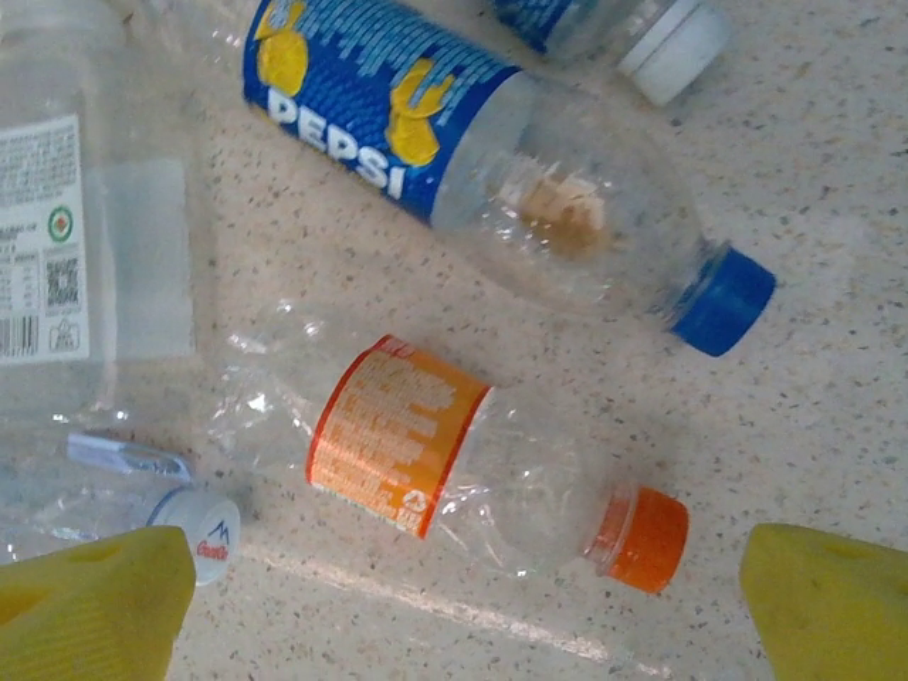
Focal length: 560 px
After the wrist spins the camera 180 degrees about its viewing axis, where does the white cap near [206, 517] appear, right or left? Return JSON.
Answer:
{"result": "right"}
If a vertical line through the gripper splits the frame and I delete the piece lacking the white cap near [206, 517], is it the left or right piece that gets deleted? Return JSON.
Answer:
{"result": "right"}
